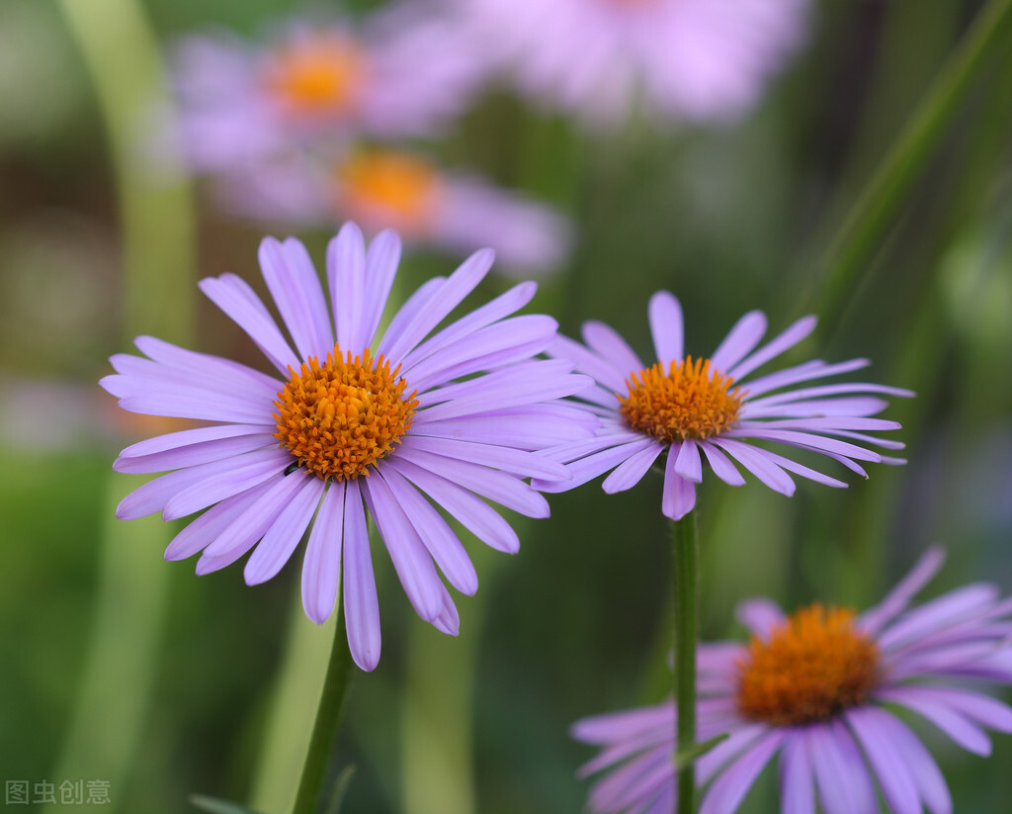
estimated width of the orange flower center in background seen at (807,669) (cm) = 1.5
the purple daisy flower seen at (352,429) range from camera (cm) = 14.4
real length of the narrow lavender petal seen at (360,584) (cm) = 1.6
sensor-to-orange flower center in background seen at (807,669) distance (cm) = 15.7
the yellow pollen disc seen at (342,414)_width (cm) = 1.4
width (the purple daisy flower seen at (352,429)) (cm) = 4.5
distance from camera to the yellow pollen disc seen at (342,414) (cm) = 14.3
